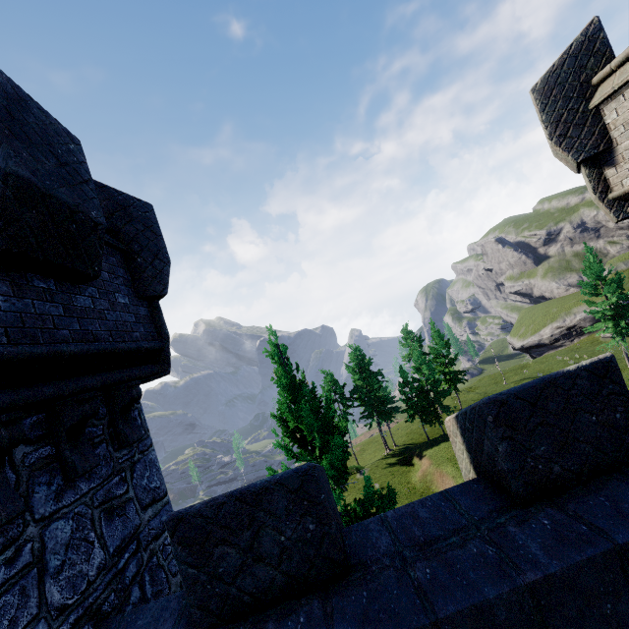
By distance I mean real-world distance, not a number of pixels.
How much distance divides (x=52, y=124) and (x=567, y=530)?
6.23m

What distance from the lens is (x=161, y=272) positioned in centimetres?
564

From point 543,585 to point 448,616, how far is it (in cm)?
68

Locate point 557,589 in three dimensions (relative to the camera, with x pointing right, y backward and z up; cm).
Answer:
(166, -214, -187)

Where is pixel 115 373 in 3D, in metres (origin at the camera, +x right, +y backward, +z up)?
(-2.61, -4.12, -0.78)

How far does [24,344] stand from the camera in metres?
2.83

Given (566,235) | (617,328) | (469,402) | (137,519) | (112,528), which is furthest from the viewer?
(566,235)

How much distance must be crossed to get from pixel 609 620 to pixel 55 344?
200 inches

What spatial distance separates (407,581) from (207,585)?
5.38 ft

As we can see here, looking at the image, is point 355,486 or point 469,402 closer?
point 355,486

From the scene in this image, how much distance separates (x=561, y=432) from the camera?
2.86 metres

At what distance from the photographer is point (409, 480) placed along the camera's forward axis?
98.4 feet

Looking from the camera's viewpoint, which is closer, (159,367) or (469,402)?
(159,367)

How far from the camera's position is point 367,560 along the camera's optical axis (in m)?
2.79

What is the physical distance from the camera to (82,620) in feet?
9.95

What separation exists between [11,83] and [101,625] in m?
5.36

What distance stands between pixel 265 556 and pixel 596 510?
2709mm

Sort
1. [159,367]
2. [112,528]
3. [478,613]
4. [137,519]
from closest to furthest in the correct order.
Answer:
1. [478,613]
2. [112,528]
3. [137,519]
4. [159,367]

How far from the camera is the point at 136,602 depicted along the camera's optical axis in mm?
3750

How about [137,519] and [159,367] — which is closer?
[137,519]

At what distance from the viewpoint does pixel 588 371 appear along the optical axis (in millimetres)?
2916

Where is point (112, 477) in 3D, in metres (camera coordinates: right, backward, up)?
(-2.60, -4.05, -2.09)

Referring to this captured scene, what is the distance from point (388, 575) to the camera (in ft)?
8.39
